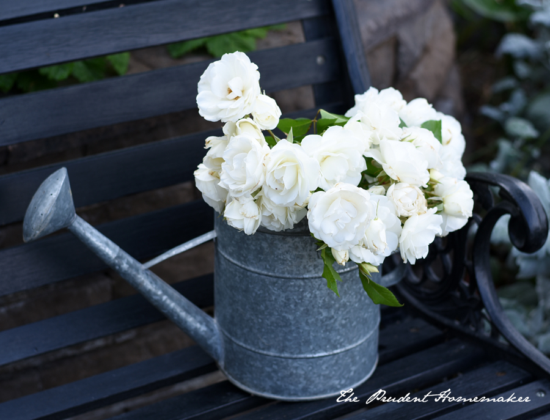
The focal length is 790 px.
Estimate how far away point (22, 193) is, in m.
1.044
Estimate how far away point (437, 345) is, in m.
1.122
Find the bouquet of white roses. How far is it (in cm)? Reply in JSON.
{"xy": [333, 172], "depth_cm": 82.8}
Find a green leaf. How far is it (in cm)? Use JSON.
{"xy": [330, 270], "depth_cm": 85.6}
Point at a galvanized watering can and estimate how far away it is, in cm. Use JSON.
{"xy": [249, 302], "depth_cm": 95.1}
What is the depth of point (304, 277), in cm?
91.7
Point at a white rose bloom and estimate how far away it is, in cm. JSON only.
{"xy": [228, 88], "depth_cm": 84.0}
